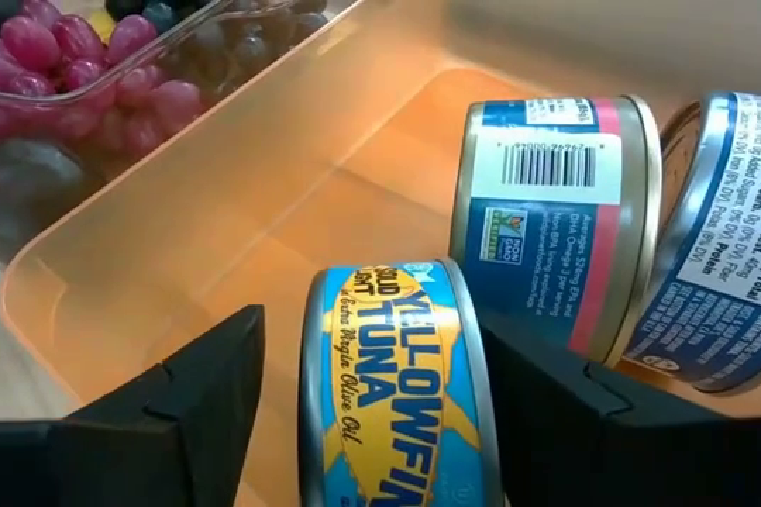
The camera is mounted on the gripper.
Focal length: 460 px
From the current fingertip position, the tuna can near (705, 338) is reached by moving 81 mm right, 3 mm down and 0 mm back.
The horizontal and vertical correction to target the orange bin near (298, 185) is 24 mm left and 10 mm up.
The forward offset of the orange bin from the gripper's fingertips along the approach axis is 110 mm.
